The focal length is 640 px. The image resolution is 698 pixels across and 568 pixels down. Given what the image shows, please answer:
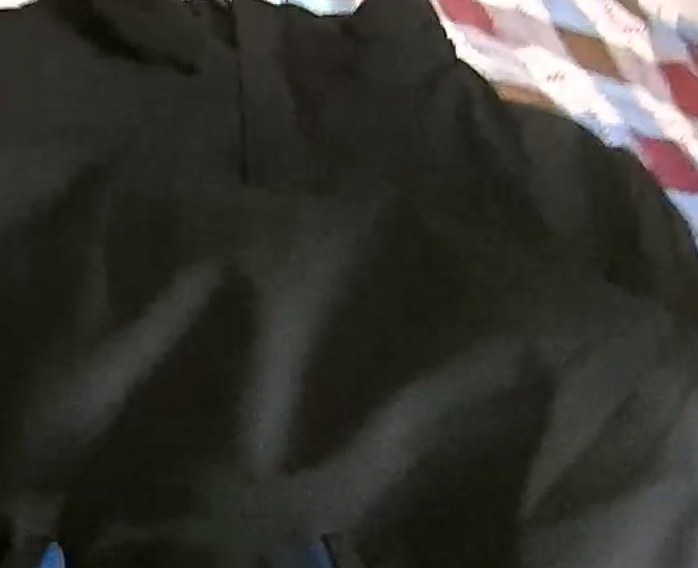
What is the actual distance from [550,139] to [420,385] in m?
0.20

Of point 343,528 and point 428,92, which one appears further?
point 428,92

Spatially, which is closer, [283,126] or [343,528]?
[343,528]

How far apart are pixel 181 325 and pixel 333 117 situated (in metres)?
0.14

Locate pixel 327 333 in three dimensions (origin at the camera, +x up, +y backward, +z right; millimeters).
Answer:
(-11, -144, -5)

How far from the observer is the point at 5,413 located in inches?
4.39

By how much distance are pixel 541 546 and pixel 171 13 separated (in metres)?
0.22

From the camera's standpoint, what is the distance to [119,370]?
12.3 cm

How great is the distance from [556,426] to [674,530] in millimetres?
50

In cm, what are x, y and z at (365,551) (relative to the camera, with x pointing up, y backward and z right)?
(-5.6, -12.8, 0.5)

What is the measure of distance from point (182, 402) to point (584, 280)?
0.443 ft

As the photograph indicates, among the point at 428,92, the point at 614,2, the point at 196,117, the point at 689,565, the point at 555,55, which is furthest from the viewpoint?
the point at 614,2

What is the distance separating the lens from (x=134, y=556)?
0.356 feet

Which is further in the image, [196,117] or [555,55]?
[555,55]

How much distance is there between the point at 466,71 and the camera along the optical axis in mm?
285

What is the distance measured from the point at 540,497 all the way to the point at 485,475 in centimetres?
1.5

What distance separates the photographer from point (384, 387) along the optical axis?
0.456 feet

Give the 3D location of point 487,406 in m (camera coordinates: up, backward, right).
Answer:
(-0.028, -0.147, 0.033)

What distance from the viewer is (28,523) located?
0.345 ft

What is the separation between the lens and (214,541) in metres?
0.11

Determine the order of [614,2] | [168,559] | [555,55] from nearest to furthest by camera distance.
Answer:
1. [168,559]
2. [555,55]
3. [614,2]

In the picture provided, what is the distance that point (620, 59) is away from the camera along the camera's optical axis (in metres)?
0.58

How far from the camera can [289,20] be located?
26.6 cm
